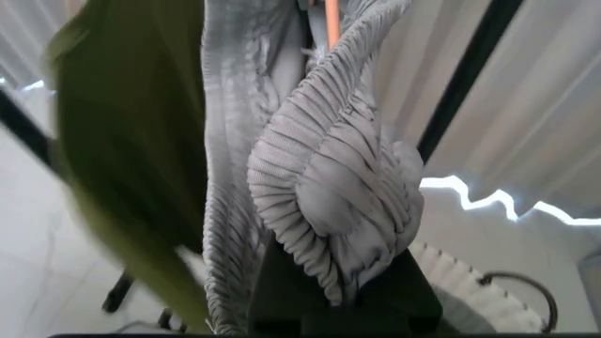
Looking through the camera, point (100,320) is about 969 millimetres away.
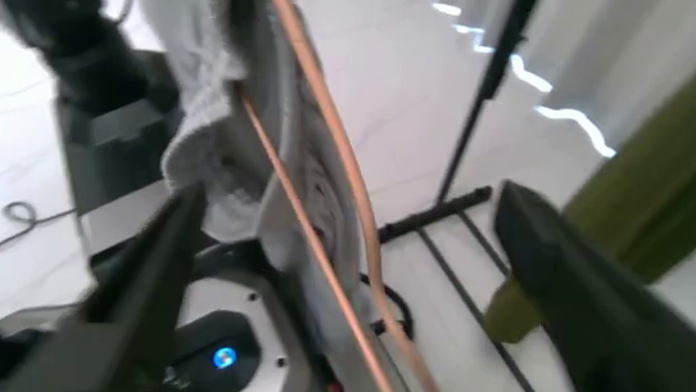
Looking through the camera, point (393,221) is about 1233 millimetres away.
